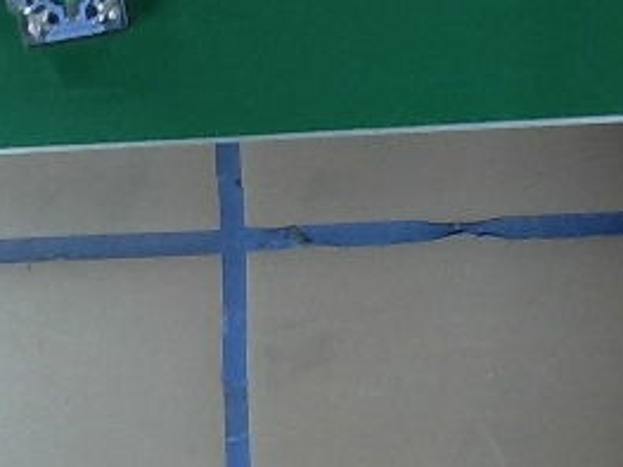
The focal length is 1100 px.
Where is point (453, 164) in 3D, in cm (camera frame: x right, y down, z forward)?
(5.7, -2.7, 45.2)

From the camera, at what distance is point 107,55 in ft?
1.183

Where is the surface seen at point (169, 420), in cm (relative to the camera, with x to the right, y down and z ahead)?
(-6.0, 7.9, 46.0)

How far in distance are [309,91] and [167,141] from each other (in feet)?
0.163

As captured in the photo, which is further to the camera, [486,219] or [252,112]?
[486,219]

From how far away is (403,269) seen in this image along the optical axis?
45.8cm

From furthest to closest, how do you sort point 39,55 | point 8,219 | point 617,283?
1. point 617,283
2. point 8,219
3. point 39,55

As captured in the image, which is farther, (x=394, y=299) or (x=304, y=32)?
(x=394, y=299)

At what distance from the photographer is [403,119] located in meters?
0.371

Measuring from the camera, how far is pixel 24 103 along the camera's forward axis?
0.360m

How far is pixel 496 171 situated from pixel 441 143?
0.083 feet

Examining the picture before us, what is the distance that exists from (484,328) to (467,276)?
0.024 m

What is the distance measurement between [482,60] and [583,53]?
0.110ft

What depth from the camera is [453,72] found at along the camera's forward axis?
37.1 cm

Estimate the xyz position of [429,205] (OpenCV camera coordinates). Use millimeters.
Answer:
(48, -11, 454)

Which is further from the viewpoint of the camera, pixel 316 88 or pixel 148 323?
pixel 148 323

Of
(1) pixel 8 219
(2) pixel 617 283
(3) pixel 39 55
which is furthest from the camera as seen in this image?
(2) pixel 617 283

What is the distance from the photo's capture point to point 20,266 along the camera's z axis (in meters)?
0.442

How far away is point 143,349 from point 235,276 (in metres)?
0.050

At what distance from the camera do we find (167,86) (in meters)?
0.363

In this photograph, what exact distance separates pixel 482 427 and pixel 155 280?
0.152 metres

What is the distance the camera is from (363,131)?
0.370m

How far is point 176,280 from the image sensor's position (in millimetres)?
449
